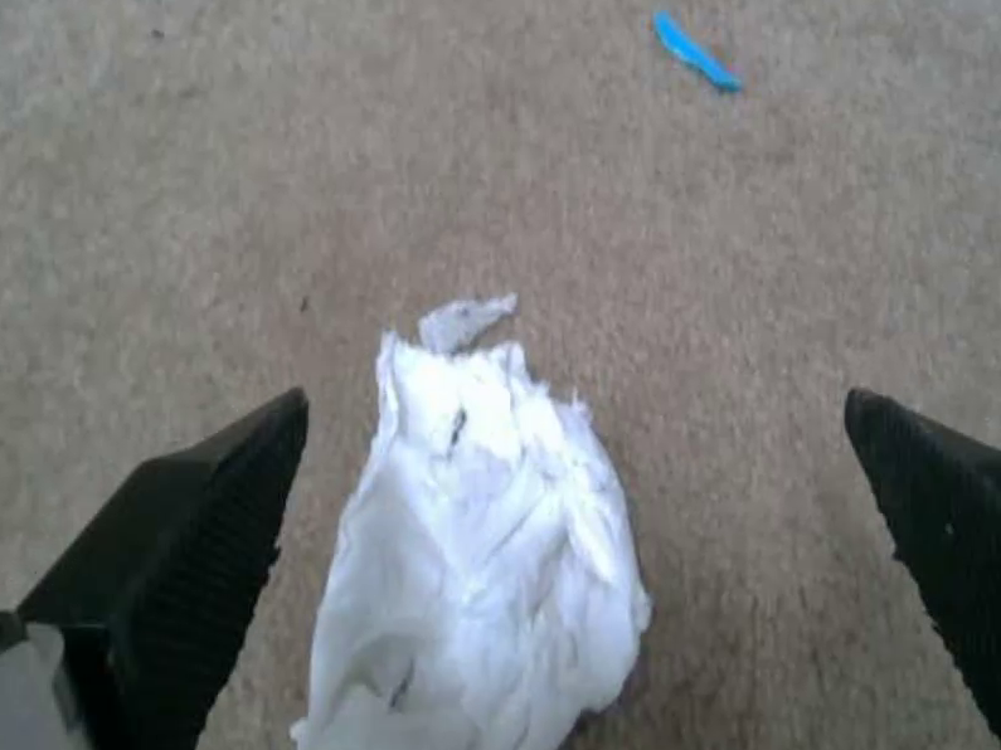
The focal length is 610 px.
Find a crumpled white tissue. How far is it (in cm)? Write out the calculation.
Position in the image: (477, 566)
Opposite edges: (338, 534), (651, 608)
Span in pixels = √((651 − 338)² + (608 − 534)²) = 322 px
Actual span ≈ 7.4 cm
Distance = focal length × actual span ÷ span in pixels = 610 × 7.4 ÷ 322 = 14.0 cm
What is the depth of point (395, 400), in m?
0.158
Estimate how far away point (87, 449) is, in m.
0.165
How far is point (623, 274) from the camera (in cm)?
19.7
